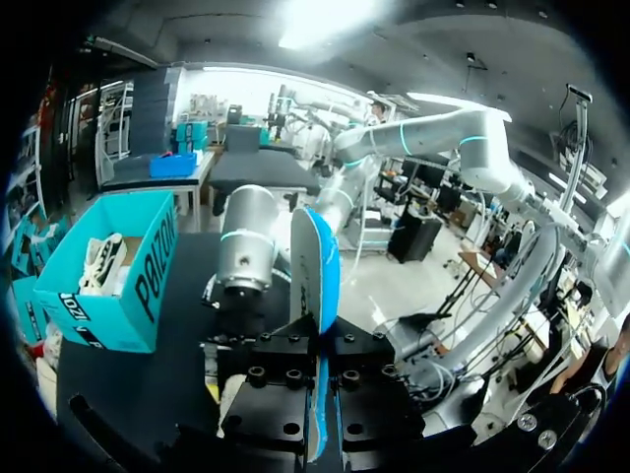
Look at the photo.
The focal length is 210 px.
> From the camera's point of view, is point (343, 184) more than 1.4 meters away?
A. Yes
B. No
B. No
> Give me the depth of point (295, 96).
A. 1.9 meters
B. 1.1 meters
B. 1.1 meters
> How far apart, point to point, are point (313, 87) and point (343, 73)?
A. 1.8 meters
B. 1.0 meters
B. 1.0 meters
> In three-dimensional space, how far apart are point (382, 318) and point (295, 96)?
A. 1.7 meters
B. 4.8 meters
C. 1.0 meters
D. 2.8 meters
A. 1.7 meters
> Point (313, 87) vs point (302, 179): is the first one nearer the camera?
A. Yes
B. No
B. No
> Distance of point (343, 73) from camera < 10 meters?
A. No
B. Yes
B. Yes
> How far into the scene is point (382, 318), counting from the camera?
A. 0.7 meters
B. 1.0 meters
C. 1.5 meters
C. 1.5 meters
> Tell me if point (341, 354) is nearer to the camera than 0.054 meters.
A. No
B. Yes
A. No
